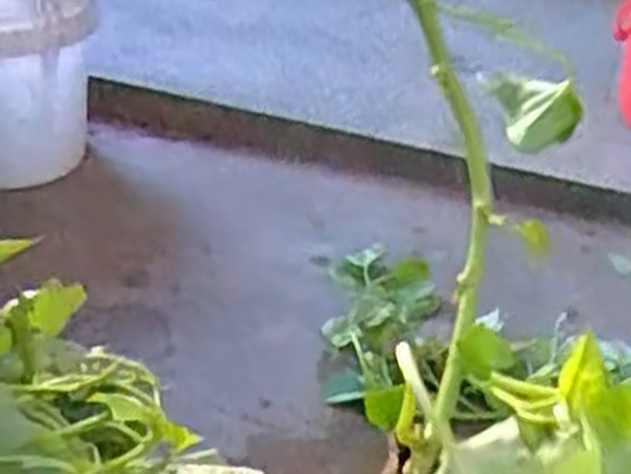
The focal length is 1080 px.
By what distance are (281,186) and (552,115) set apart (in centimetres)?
116.9

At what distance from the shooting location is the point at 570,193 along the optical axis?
1.459 metres

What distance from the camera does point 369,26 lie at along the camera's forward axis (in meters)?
1.925

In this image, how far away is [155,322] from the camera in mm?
1187

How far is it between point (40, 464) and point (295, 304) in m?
0.657

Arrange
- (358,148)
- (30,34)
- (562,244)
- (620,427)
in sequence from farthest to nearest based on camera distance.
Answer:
(358,148)
(562,244)
(30,34)
(620,427)

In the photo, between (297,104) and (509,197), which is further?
(297,104)

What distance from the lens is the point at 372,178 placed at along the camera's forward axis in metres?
1.514

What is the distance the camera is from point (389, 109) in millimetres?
1617

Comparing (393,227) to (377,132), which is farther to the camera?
(377,132)

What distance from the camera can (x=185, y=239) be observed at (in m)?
1.226

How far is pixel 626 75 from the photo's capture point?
163.3cm

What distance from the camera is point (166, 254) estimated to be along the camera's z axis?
1214 mm

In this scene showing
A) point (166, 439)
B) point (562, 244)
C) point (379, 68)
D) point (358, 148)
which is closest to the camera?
point (166, 439)

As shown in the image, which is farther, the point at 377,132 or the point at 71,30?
the point at 377,132

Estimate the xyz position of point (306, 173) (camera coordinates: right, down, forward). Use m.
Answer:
(-0.012, -0.090, 1.535)

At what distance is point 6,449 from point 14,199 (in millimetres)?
870

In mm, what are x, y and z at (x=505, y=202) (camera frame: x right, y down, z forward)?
(250, -46, 1423)

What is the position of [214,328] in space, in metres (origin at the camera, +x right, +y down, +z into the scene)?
(-0.113, 0.102, 1.210)

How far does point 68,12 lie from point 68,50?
5.5 centimetres

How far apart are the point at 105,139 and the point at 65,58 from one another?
0.576 ft

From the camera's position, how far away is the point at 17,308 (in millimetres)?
709

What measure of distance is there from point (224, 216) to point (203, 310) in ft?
0.799
